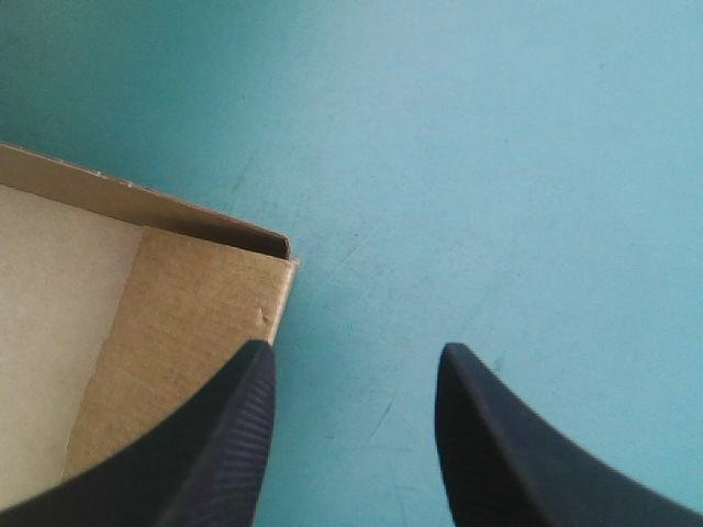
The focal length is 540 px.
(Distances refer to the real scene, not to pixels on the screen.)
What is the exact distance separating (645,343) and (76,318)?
345 millimetres

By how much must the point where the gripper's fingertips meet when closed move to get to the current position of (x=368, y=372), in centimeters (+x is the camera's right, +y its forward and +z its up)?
(1.0, 20.4, -4.9)

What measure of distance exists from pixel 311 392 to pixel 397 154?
0.156m

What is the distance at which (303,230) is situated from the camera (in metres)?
0.331

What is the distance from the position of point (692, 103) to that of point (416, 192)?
0.206 meters

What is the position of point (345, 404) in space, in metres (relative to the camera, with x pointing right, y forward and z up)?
(-0.003, 0.323, -0.099)

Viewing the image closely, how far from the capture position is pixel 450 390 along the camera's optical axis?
10.6 cm

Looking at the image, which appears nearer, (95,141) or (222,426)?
(222,426)

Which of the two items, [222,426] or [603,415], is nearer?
[222,426]

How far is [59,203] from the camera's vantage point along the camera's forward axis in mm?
312

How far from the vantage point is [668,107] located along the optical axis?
373mm

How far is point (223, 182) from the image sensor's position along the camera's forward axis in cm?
32.8

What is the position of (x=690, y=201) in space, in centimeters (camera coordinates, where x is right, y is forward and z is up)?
(22.7, 36.7, 2.4)

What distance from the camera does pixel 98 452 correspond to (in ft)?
0.914

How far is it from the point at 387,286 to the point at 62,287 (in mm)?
186

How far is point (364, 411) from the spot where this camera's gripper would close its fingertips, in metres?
0.213

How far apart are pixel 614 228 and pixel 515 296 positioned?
8.2 cm

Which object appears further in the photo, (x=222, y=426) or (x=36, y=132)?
(x=36, y=132)

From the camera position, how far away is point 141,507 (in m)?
0.061

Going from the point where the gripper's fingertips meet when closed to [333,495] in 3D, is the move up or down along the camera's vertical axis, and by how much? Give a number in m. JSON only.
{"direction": "down", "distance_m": 0.117}

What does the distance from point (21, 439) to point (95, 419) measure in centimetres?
4.5

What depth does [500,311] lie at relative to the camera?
0.341m

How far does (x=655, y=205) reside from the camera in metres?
0.363

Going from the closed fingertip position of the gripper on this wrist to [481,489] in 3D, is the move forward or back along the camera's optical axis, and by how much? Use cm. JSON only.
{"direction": "back", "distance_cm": 3.5}

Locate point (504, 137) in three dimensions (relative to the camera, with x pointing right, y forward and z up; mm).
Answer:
(101, 355, 65)
